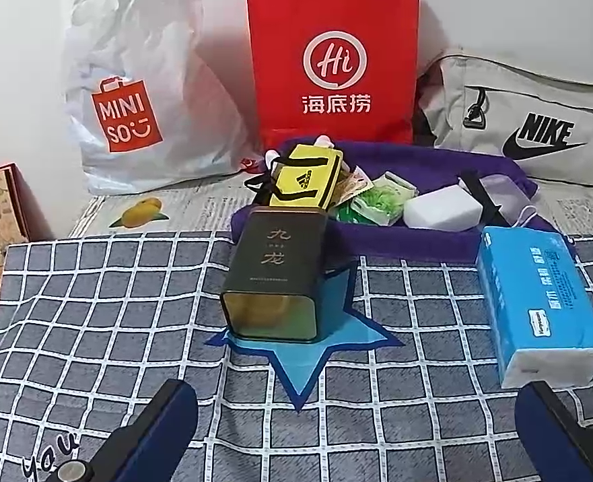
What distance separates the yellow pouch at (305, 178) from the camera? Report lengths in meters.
approx. 0.483 m
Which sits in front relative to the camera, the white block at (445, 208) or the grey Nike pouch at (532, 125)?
the white block
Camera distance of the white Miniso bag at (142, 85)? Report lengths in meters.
approx. 0.461 m
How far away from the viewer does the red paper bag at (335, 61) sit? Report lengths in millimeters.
approx. 527 mm
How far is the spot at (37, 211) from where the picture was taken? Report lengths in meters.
approx. 0.802 m
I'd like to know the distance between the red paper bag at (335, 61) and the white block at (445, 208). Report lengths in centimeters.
approx. 25.4 cm
